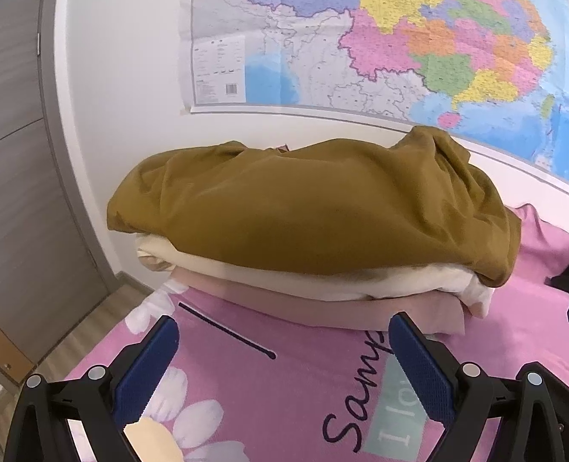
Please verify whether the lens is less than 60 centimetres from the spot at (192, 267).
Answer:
Yes.
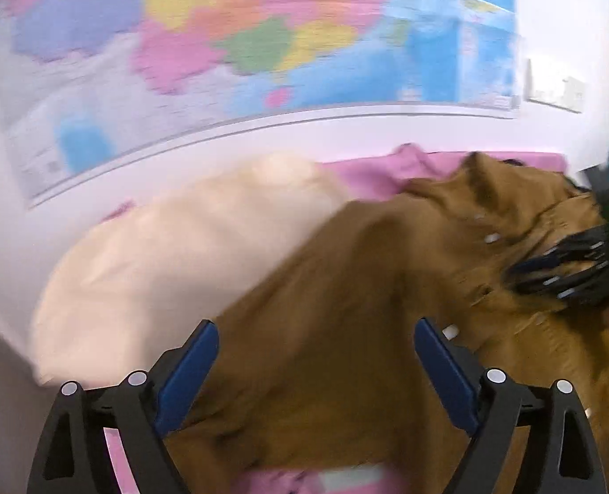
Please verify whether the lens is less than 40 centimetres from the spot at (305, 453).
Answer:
Yes.
